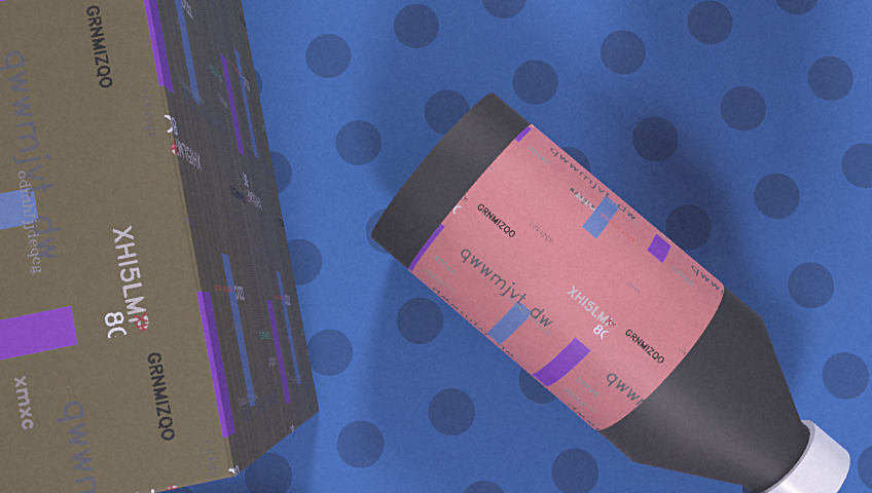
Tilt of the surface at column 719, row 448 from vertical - 51°
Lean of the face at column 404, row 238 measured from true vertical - 35°
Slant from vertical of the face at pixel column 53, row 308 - 90°
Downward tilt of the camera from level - 85°
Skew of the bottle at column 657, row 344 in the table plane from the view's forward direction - 52°
